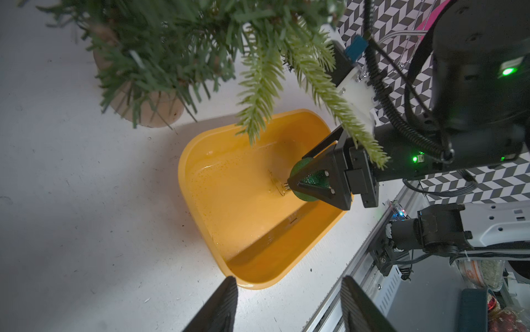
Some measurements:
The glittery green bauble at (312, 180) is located 5.6 inches from the end effector's fingertips.
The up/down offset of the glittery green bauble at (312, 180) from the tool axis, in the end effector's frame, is 0.8 inches down.
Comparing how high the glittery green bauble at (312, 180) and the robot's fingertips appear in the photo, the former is higher.
